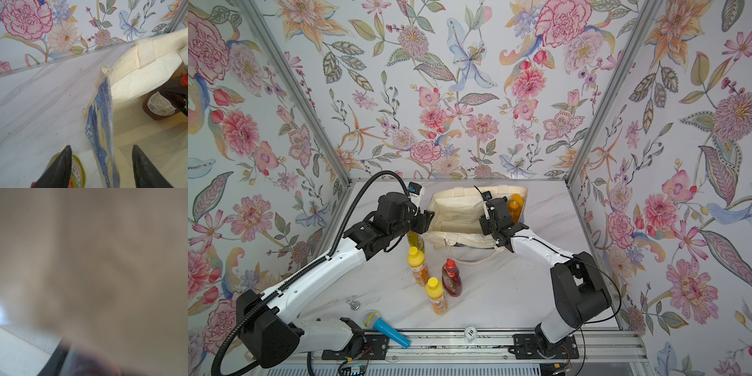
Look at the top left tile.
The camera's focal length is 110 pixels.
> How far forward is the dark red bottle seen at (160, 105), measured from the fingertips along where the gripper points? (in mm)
179
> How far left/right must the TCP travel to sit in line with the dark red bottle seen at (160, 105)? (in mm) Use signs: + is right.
+159
